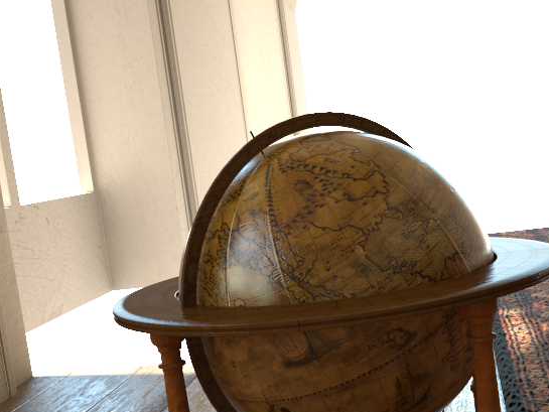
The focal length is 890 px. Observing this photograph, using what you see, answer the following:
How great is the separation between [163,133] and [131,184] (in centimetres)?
69

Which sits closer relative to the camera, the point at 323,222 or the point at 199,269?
the point at 323,222

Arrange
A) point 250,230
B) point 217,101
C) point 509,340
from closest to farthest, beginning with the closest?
point 250,230, point 509,340, point 217,101

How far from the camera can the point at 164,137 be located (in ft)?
32.6

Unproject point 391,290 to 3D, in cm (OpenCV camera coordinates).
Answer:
(28, 20, 214)

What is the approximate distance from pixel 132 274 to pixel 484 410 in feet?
27.2

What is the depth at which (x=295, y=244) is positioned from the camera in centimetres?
217

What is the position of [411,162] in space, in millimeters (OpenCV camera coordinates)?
(363, -114, 2361)

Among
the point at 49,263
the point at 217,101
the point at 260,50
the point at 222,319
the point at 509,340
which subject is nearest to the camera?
the point at 222,319

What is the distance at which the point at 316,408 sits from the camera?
2.22 meters

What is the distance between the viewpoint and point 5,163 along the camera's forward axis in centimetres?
817

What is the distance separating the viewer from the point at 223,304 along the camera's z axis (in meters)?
2.25

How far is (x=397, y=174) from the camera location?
2286 millimetres

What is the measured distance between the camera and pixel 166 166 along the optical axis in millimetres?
9951

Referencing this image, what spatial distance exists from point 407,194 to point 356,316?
17.2 inches

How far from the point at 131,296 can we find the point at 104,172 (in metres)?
7.65

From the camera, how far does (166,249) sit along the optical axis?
10033 mm

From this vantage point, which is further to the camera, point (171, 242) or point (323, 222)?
point (171, 242)

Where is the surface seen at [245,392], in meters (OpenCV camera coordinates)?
(-0.08, 0.48, 2.29)

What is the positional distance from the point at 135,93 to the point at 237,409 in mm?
7868

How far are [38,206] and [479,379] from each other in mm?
7153

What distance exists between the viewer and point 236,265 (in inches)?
87.9
